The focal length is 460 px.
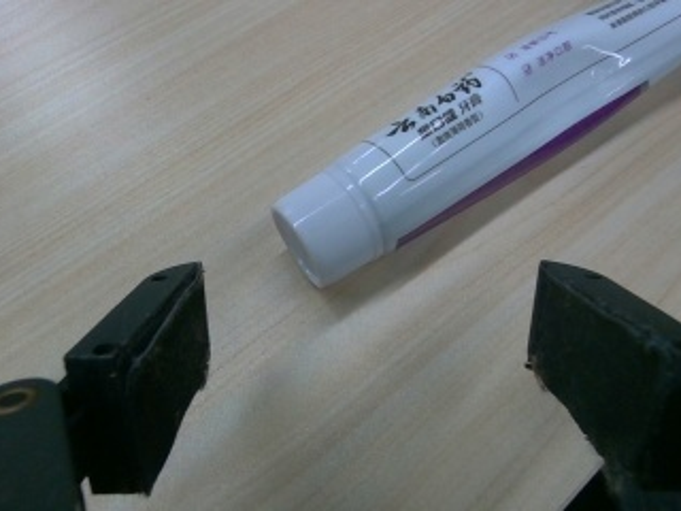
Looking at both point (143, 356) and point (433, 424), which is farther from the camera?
point (433, 424)

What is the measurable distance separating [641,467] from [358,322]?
7.5 centimetres

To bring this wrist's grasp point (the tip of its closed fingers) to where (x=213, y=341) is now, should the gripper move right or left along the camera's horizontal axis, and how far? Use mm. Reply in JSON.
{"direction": "left", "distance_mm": 43}

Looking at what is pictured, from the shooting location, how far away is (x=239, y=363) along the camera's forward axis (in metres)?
0.13

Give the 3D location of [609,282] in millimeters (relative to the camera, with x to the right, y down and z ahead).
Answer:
(49, 5, 84)

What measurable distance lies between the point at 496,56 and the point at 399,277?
0.07m

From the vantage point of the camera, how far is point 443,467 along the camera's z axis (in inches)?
4.45

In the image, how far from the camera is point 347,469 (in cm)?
11.3

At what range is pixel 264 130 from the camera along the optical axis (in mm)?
163

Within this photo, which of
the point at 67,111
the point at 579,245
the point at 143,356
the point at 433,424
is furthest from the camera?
the point at 67,111

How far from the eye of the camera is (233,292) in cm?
13.5

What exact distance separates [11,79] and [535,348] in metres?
0.21

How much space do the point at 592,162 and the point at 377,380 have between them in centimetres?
10.2

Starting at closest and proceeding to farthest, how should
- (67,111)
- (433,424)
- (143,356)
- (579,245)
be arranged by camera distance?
(143,356) < (433,424) < (579,245) < (67,111)

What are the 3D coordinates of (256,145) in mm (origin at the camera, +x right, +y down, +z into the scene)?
(-29, -38, 160)

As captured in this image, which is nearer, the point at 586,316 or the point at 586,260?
the point at 586,316

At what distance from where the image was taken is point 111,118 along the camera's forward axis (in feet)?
0.55

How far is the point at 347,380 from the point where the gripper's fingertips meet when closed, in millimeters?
28

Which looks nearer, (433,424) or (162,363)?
(162,363)

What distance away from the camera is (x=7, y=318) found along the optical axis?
133 millimetres

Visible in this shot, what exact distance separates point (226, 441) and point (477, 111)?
0.362 feet

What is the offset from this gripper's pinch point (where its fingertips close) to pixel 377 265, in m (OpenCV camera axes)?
(0.003, -0.005, 0.025)

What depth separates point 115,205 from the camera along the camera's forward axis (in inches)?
5.93

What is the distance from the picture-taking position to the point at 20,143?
16.4 cm

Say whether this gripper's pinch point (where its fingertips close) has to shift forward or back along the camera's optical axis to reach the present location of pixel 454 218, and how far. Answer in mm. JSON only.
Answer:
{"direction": "forward", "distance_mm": 31}

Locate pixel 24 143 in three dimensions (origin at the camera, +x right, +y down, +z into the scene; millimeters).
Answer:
(-114, -40, 164)

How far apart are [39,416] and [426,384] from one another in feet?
0.29
